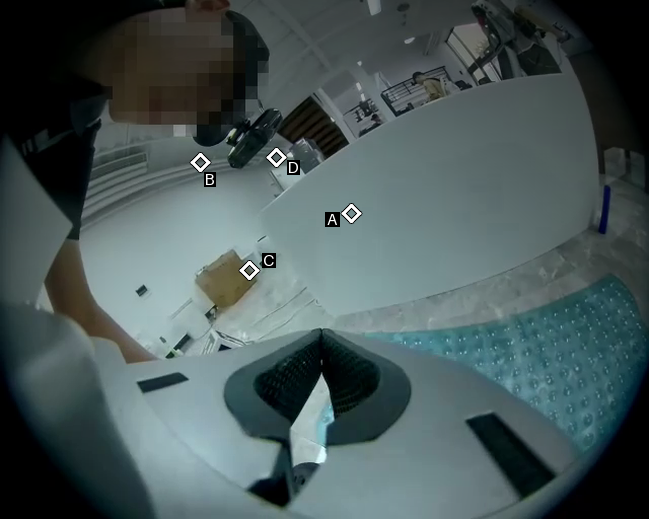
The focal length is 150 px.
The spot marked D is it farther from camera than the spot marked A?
yes
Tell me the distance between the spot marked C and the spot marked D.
15.1 ft
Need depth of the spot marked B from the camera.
7.7 ft
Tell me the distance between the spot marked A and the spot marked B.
12.2 ft
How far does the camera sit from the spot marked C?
8.1 ft
